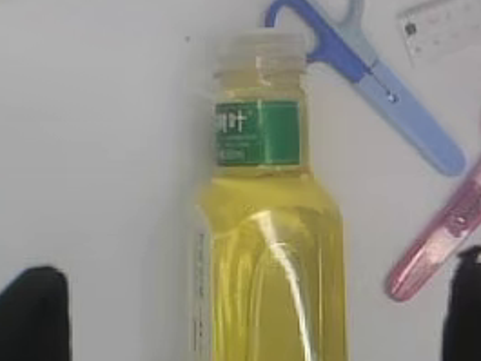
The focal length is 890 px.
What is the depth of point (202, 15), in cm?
42.1
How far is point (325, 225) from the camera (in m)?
0.367
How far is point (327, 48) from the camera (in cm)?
42.6
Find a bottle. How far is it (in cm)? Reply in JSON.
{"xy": [267, 240], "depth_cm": 36.1}
